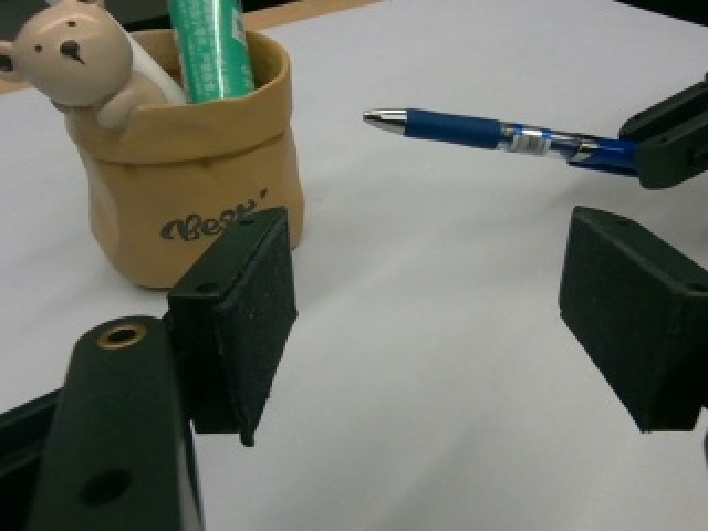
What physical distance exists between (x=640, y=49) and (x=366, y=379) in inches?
15.65

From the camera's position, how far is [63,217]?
23.4cm

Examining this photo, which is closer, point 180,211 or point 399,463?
point 399,463

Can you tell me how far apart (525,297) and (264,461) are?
0.389 feet

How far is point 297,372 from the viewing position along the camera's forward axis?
0.565 ft

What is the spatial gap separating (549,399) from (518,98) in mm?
233

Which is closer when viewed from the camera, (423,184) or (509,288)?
(509,288)

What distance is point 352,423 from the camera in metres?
0.158

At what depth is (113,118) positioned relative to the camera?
0.478ft

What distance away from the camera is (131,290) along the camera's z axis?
0.201 m

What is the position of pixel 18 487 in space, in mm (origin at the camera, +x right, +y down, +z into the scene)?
(-42, 28, 65)

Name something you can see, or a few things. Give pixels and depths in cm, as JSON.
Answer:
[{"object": "tan bear-shaped pen holder", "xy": [186, 167], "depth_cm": 16.2}]

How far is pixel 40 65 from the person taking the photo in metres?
0.132

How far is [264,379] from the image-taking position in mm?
88

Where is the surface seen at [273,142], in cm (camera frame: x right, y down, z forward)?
(-2.8, -4.4, 17.4)

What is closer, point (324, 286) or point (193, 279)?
point (193, 279)

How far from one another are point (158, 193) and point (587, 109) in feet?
0.920

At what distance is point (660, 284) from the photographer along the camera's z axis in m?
0.073
